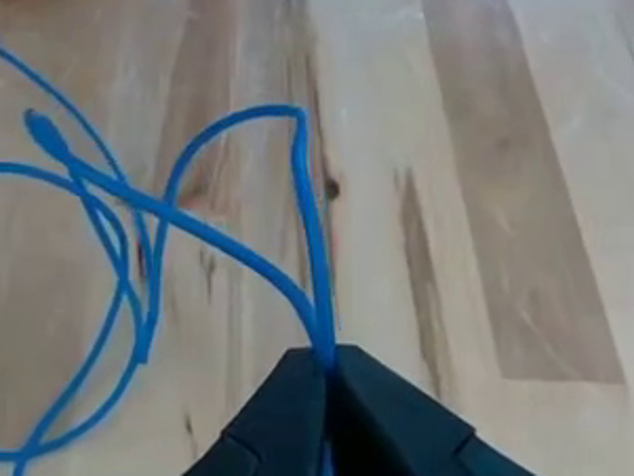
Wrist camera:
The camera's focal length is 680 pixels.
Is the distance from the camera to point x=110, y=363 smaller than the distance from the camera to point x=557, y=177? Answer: Yes
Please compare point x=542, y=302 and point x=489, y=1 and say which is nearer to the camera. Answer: point x=542, y=302
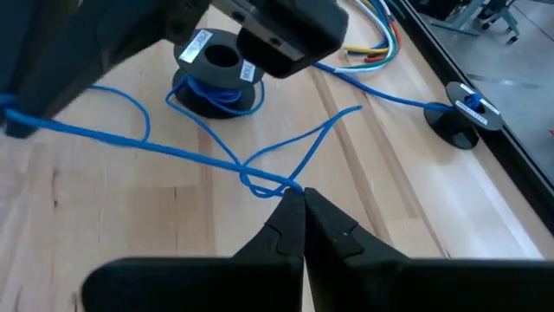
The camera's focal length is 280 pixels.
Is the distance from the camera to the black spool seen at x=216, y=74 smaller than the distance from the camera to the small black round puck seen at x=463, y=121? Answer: Yes
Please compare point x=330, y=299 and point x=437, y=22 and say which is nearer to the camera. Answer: point x=330, y=299
